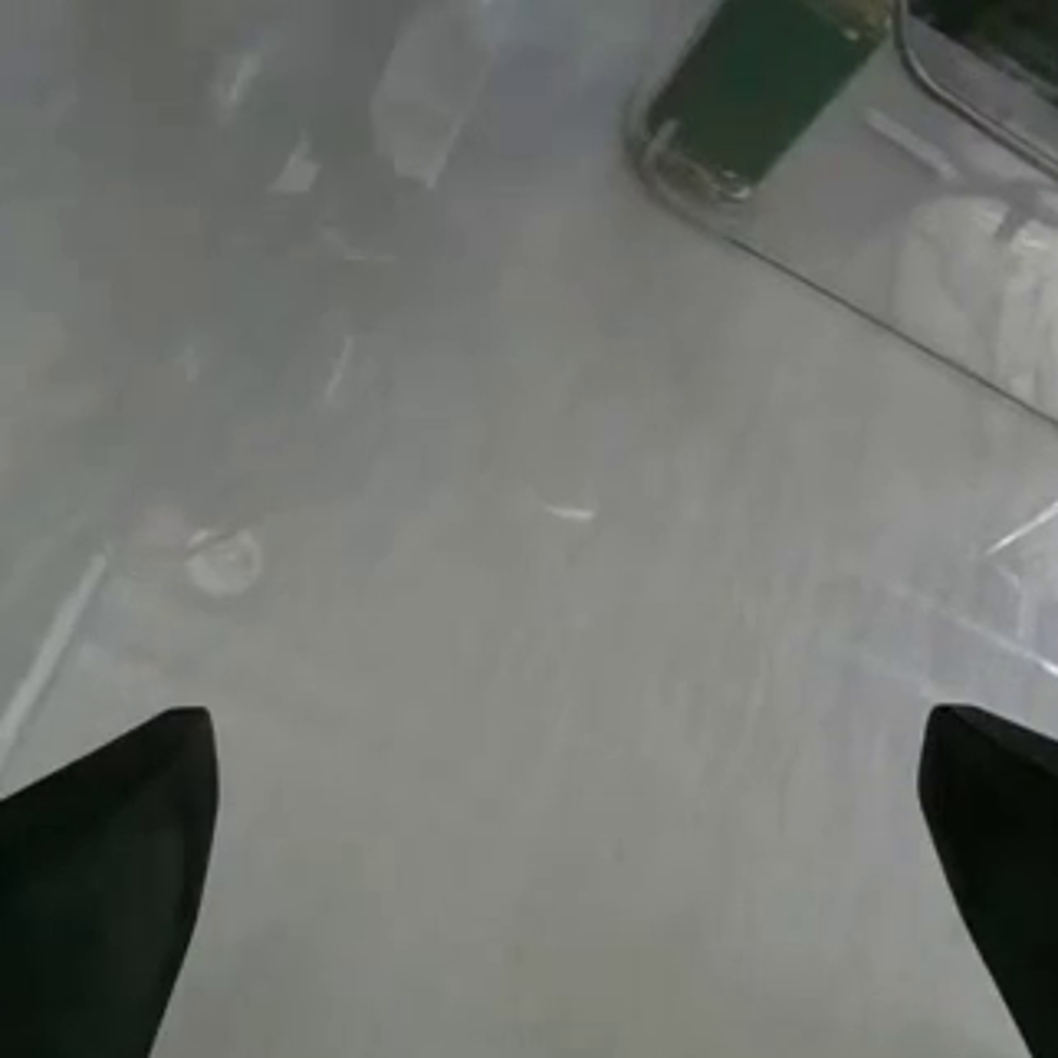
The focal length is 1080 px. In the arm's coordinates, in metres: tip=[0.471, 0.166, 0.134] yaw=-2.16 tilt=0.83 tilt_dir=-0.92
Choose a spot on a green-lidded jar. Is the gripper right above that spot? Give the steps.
Green-lidded jar: at (767, 77)
Where the gripper would land: (324, 919)
Error right in the image ≈ 0.100 m
Error up in the image ≈ 0.228 m
Image right, in the arm's axes = (cos(yaw), sin(yaw)) = (cos(-2.16), sin(-2.16)) = (-0.556, -0.831)
Image up, in the arm's axes = (-sin(yaw), cos(yaw)) = (0.831, -0.556)
Move = error right * image right + error up * image up = 0.100 * (-0.556, -0.831) + 0.228 * (0.831, -0.556) = (0.134, -0.210) m
Goal = tip + move = (0.471, 0.166) + (0.134, -0.210) = (0.605, -0.044) m
Distance to move = sqrt(0.134^2 + (-0.210)^2) = 0.249 m
Lined up (within 0.02 m)? 0.249 >= 0.02, so no
